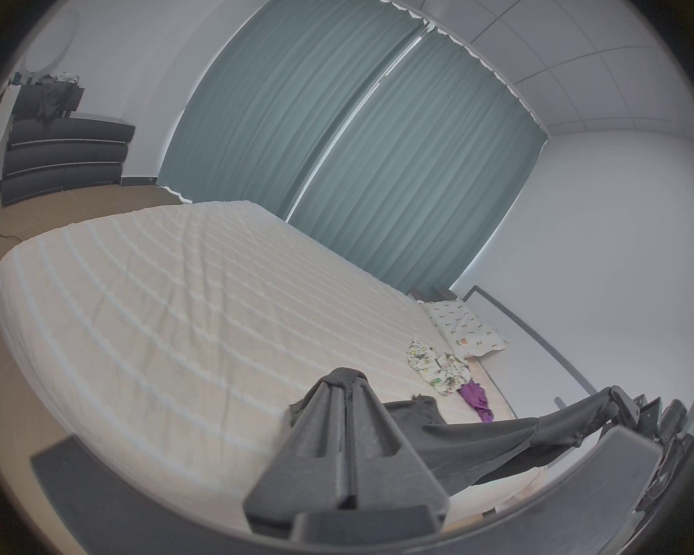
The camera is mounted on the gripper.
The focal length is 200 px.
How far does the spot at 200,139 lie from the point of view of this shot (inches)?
Its depth is about 53.5 inches.

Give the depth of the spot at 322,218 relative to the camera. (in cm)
I'd estimate 171.3 centimetres.

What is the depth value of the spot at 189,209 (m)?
Looks like 0.662 metres.

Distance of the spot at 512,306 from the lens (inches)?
It's about 47.7 inches away.

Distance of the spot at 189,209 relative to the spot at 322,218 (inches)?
I get 46.0 inches.

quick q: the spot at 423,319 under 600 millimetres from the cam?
no

